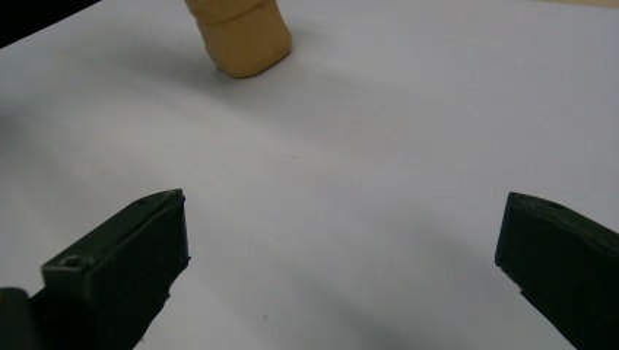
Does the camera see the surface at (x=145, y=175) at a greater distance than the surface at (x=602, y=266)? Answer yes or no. yes
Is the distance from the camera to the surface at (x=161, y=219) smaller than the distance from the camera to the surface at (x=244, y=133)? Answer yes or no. yes
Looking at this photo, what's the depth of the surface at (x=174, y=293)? about 18.3 cm
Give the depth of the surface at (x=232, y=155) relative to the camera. about 24.5 cm
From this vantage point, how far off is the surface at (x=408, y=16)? about 32.2 cm
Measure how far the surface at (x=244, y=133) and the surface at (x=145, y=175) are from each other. about 8.5 cm
